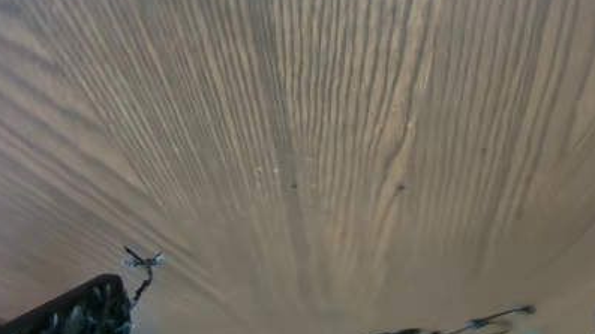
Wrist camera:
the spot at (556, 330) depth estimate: 35 inches.
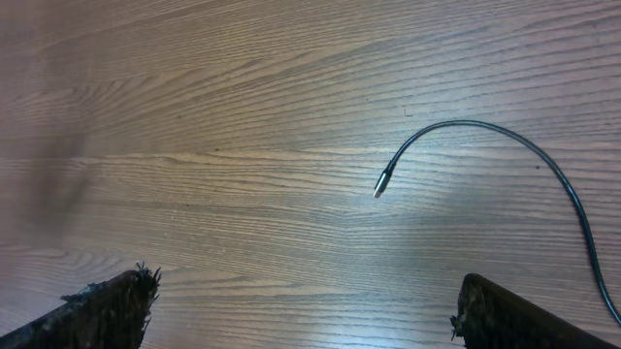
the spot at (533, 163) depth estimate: 12 inches.
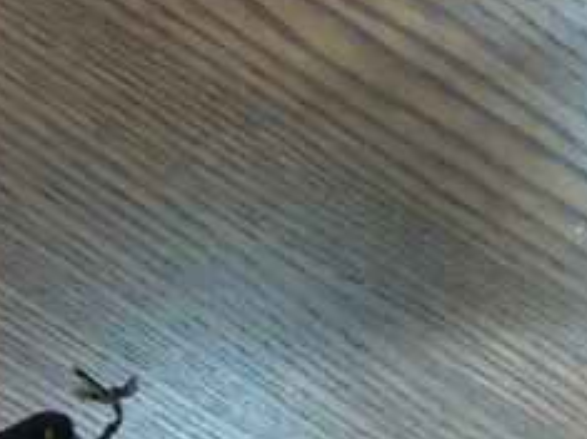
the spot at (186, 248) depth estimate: 8 inches.
